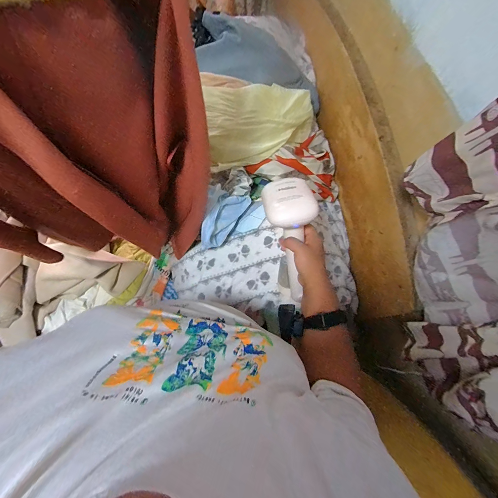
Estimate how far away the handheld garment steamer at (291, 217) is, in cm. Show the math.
Endpoints: (265, 185), (300, 301)
Real size ≈ 24.5 cm
Apparent size = √((300 - 265)² + (301 - 185)²) = 121 px
Focal length ≈ 250 px
Distance from the camera = focal length × real size / apparent size = 250 × 24.5 / 121 = 50.6 cm
